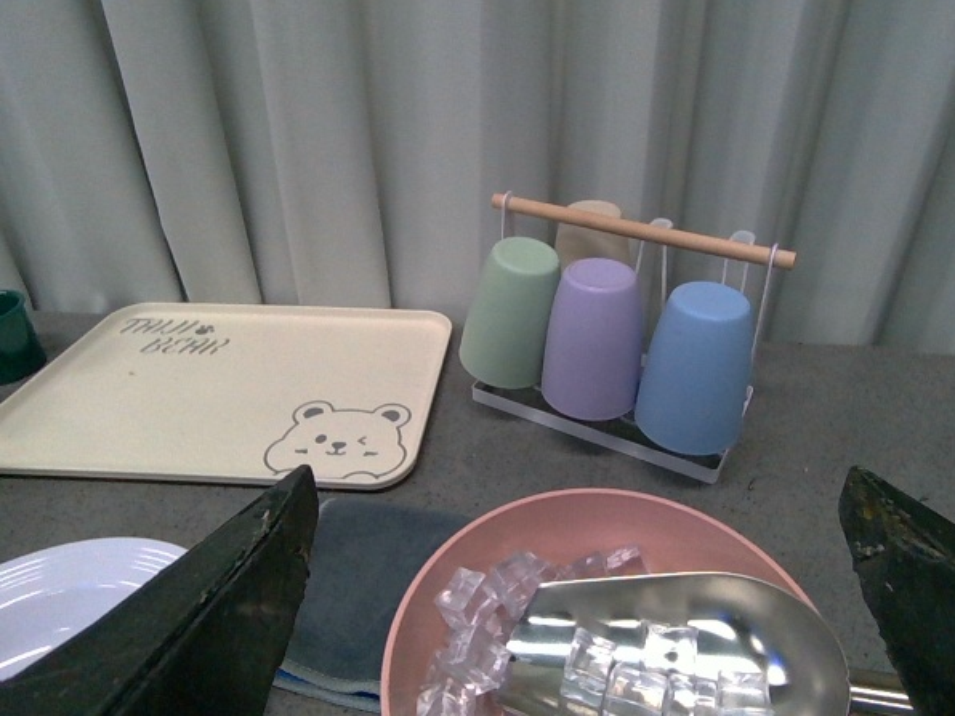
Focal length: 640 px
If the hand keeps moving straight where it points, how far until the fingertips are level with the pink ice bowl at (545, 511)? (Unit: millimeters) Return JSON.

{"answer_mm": 183}

